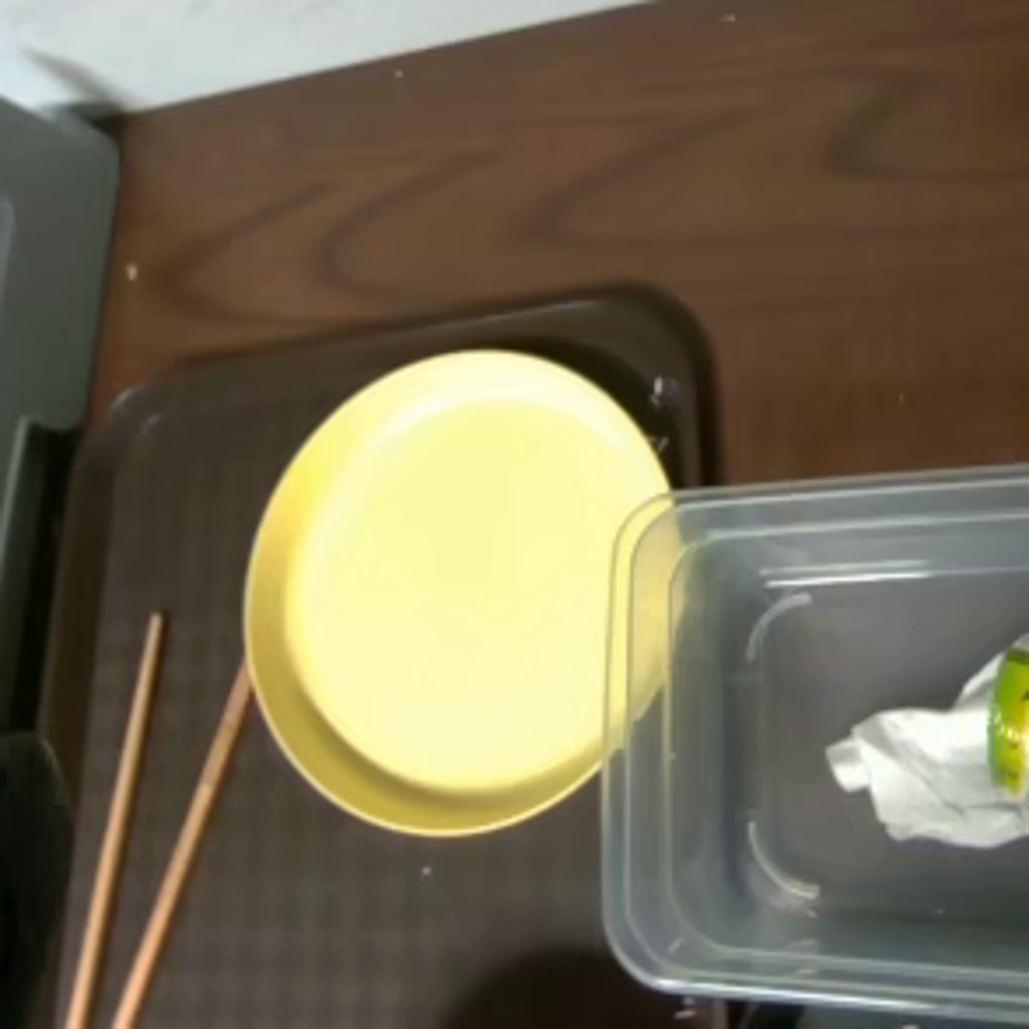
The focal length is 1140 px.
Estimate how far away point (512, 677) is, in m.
0.434
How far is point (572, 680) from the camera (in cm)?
42.5
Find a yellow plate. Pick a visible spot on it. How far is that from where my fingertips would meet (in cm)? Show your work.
Where the fingertips would meet: pixel (610, 839), depth ≈ 9.5 cm
Yellow plate: pixel (463, 491), depth ≈ 46.5 cm
Ahead = object depth - fingertip depth = 46.5 - 9.5 = 37.0 cm
Right of the fingertips ≈ -6.1 cm
Down from the fingertips ≈ -0.6 cm
Distance = √(ahead² + right² + down²) = √(37.0² + (-6.1)² + (-0.6)²) = 37.5 cm
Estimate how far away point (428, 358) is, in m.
0.494
